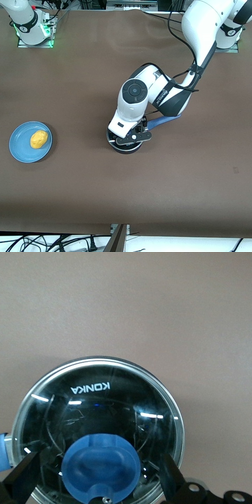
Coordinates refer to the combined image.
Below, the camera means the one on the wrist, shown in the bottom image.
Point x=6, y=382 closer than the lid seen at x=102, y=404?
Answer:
No.
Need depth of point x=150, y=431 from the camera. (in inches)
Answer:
7.8 in.
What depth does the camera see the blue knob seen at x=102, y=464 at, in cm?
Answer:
15.6 cm.
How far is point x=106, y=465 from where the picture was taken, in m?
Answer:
0.157 m.
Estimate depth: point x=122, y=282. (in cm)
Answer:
27.4 cm.
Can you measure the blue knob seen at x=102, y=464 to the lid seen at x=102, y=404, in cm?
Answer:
5.1 cm.
